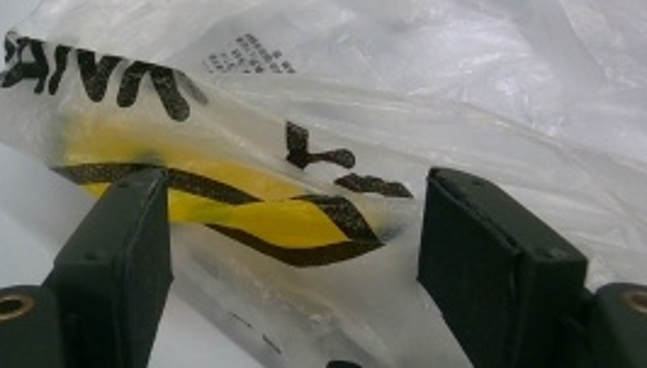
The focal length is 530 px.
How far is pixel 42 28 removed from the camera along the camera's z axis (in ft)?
0.613

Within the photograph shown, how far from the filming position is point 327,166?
0.141 meters

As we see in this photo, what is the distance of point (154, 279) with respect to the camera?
0.289 ft

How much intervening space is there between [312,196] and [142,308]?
63 millimetres

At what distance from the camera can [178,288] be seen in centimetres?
17.0

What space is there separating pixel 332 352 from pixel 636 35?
16.9cm

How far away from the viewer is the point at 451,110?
14.0cm

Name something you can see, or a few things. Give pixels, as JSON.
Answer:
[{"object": "clear bag", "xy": [431, 84]}]

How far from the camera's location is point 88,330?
6.9 centimetres

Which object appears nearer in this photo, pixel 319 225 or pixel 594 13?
pixel 319 225

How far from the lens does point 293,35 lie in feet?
0.732

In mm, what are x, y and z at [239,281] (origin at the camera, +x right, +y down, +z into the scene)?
(-25, 29, 154)

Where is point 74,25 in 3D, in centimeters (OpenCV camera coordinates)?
(-9.3, -5.9, 19.0)

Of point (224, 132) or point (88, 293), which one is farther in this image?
point (224, 132)

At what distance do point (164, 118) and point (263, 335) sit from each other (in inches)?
2.64

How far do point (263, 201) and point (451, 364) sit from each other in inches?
2.55

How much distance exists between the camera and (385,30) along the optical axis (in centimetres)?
22.5

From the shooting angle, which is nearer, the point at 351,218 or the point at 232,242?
the point at 351,218
